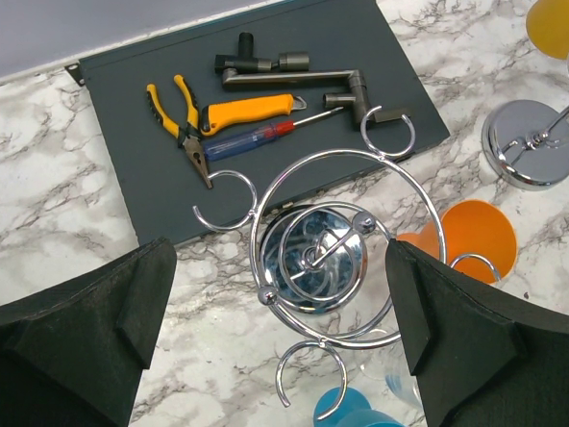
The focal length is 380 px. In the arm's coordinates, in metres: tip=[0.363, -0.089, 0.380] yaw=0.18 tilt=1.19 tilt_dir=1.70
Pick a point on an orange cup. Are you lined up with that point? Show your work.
Orange cup: pixel (476, 227)
Going straight down, the gripper lands at: (262, 300)
Gap right in the image ≈ 0.228 m
Gap up in the image ≈ 0.069 m
Image right, in the arm's axes = (cos(yaw), sin(yaw)) = (cos(0.18), sin(0.18)) = (0.984, 0.179)
Image up, in the arm's axes = (-sin(yaw), cos(yaw)) = (-0.179, 0.984)
Move = gap right × image right + gap up × image up = 0.228 × (0.984, 0.179) + 0.069 × (-0.179, 0.984) = (0.212, 0.109) m
Target = tip + move = (0.363, -0.089) + (0.212, 0.109) = (0.575, 0.020) m
Distance to move = √(0.212² + 0.109²) = 0.238 m
Lined up (within 0.02 m)? 0.238 ≥ 0.02, so no
